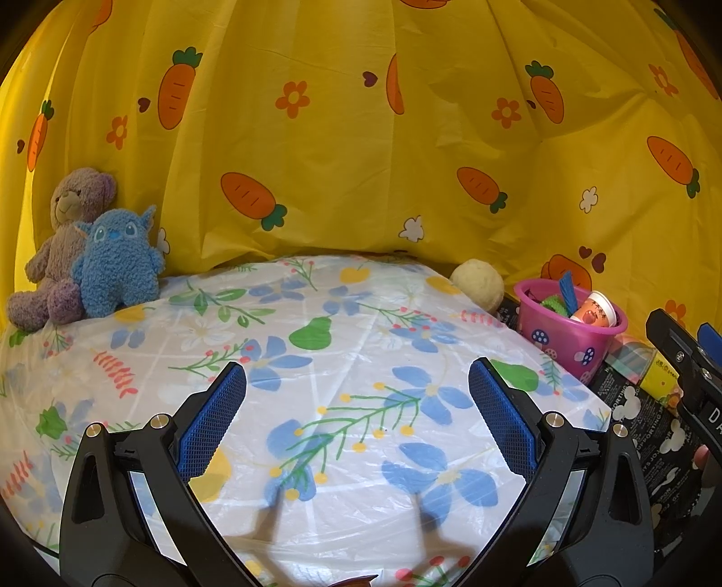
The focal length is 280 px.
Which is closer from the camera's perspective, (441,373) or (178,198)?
(441,373)

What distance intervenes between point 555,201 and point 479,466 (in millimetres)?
678

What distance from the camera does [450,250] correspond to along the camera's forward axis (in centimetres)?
66.3

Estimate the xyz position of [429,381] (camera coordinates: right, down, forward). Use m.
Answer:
(0.089, 0.114, 0.316)

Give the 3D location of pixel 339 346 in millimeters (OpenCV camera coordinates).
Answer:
(-25, 79, 368)

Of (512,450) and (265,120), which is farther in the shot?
(265,120)

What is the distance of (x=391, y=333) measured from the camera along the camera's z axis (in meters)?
0.405

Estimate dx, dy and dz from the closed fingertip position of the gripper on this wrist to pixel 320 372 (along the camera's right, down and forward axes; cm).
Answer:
(-4.4, 6.6, 18.8)

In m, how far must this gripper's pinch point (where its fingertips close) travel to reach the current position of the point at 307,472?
0.145

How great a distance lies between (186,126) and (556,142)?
2.807ft

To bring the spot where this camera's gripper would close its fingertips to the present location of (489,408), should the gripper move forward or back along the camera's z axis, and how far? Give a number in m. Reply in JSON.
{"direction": "back", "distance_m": 0.043}

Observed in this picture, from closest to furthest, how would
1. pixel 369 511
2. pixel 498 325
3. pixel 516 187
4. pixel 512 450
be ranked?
pixel 512 450, pixel 369 511, pixel 498 325, pixel 516 187

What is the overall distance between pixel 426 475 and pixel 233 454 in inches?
6.83

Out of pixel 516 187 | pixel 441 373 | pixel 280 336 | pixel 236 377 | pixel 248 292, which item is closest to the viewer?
pixel 236 377

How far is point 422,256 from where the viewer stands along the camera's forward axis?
0.652 meters

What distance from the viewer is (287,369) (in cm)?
31.8

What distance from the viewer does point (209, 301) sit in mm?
430

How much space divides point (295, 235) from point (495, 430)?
562 mm

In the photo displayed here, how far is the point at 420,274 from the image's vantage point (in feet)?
1.897

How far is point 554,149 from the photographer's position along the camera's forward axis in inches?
20.83

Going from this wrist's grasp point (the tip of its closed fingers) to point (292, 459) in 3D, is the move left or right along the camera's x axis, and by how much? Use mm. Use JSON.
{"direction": "left", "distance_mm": 57}

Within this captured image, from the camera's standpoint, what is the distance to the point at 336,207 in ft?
1.770

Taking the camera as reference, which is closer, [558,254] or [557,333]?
[557,333]

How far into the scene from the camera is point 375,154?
47.0 centimetres

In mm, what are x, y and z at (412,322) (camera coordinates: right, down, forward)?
(90, 55, 437)

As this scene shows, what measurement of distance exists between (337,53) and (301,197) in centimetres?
31.0

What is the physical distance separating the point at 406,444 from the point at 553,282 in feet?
1.595
